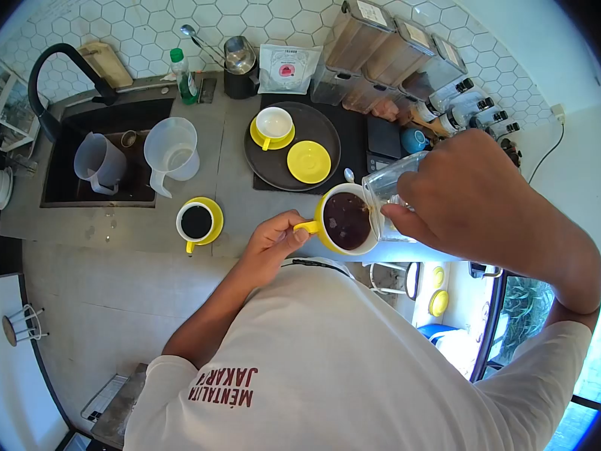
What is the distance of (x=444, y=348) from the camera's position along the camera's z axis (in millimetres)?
810

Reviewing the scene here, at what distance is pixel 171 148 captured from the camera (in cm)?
51.1

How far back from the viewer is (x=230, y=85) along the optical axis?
57.0cm

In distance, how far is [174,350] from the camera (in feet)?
0.979

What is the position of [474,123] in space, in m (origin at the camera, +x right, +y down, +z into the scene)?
(0.654, -0.388, 0.617)

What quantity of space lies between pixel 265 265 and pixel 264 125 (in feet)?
1.414

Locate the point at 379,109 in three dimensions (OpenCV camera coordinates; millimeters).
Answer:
(276, -399, 690)

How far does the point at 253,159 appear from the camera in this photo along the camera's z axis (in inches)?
23.57

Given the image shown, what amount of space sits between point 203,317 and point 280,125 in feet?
1.654

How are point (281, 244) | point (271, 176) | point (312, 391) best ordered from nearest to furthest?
point (312, 391) < point (281, 244) < point (271, 176)

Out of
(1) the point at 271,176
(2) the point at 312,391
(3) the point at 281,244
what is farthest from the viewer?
(1) the point at 271,176

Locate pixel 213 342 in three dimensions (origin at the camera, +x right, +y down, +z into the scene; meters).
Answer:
(-0.130, 0.176, 0.299)

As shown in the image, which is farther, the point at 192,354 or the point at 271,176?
the point at 271,176

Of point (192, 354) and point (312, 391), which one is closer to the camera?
point (312, 391)

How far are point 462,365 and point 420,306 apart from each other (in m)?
0.442

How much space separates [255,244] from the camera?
0.976ft

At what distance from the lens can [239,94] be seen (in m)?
0.589

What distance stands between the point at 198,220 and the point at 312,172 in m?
0.326

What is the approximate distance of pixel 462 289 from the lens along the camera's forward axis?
1.015 m

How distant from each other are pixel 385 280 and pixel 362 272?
0.643 ft

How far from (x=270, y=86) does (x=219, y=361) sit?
673 millimetres

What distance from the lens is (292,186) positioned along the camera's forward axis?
62.1 cm
